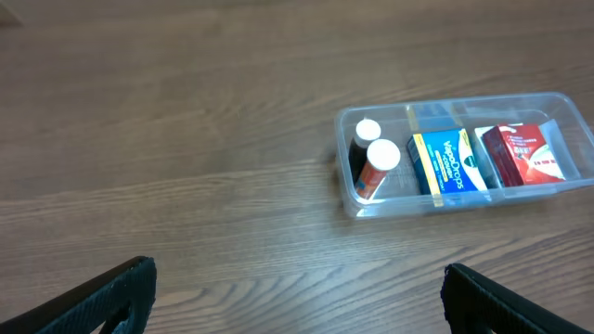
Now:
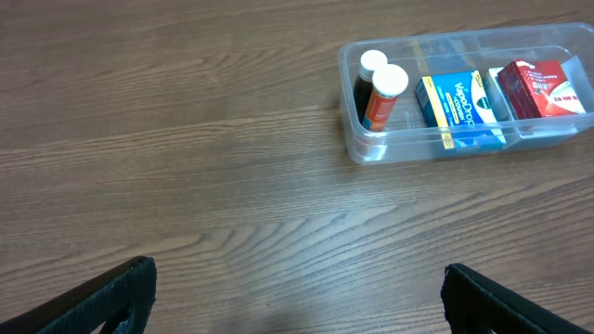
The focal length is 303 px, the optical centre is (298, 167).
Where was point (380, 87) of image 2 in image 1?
[373, 163]
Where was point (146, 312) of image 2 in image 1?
on the gripper
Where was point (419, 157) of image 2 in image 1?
[412, 212]
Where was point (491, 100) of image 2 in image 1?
[477, 158]
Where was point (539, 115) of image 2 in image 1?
[521, 180]
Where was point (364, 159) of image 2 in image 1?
[359, 215]
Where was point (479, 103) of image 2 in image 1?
[466, 161]
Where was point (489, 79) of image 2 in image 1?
[475, 138]
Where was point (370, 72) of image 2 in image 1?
[365, 142]
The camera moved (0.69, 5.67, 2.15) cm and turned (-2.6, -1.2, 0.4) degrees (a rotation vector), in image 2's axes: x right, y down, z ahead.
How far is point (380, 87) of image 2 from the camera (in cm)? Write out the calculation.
Same point in image 1: (373, 163)
Lens distortion: small
Corrected for the turn = (373, 163) rotated by (2.6, 1.2, -0.4) degrees = (380, 149)
Disparity in y = 149 - 87 = 62 px
Pixels from centre = 149 - 167 = -18 px
Depth = (focal length · move down - pixels from centre · move ahead) / disparity = (303 · 5.67 - (-18) · 2.15) / 62 = (1718.01 - (-38.7)) / 62 = 1756.71 / 62 = 28.3 cm
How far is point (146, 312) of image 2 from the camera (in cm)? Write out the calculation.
Same point in image 1: it moves with the camera, so can't triangulate
Depth ≈ 9.1 cm
